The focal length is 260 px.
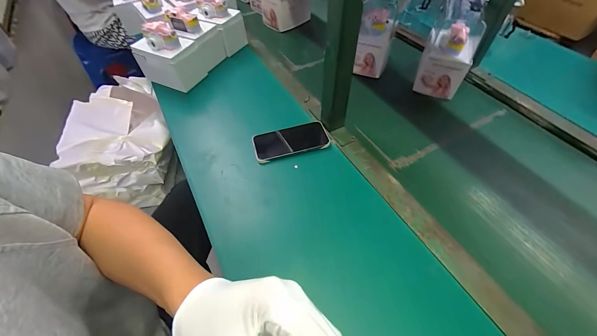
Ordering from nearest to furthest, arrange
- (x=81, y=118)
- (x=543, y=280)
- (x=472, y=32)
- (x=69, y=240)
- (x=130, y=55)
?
(x=69, y=240)
(x=543, y=280)
(x=472, y=32)
(x=81, y=118)
(x=130, y=55)

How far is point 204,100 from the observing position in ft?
2.258

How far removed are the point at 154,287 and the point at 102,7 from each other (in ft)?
5.250

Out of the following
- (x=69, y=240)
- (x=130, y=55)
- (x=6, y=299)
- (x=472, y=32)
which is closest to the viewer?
(x=6, y=299)

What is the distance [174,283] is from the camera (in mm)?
244

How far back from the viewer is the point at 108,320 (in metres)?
0.329

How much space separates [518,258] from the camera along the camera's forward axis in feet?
1.397

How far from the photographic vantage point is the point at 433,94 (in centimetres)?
67.0

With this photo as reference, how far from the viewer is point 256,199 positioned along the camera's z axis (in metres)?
0.498

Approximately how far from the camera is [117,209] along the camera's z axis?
1.042ft

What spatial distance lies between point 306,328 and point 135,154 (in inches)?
47.87

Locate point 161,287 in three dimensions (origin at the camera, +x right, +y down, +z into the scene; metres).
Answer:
(-0.127, 0.111, 0.242)

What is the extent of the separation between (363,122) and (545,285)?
0.435m

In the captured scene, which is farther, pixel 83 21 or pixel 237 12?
pixel 83 21

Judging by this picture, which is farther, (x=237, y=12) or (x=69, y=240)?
(x=237, y=12)

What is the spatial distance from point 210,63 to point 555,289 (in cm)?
86.5

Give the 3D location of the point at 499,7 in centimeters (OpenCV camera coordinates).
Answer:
(46.2, -36.9, 60.0)

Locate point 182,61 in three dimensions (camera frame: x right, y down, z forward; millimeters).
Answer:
(-284, -259, 637)

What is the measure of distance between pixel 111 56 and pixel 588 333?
6.509ft

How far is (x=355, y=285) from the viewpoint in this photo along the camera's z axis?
1.667 feet

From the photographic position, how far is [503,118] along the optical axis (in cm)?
61.8

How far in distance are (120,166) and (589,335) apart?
143.2 cm

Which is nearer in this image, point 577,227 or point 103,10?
point 577,227
